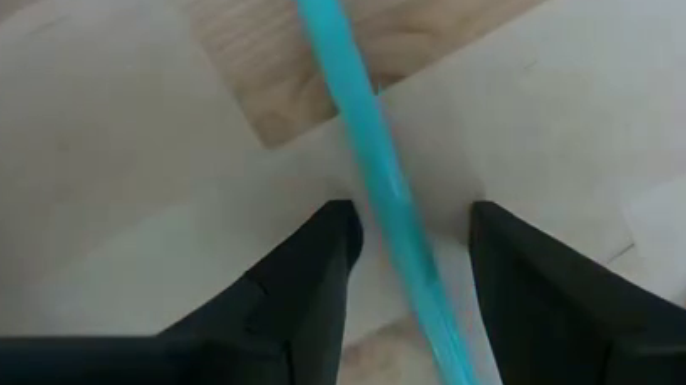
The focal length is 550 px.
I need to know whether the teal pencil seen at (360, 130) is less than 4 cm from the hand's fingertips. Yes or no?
yes

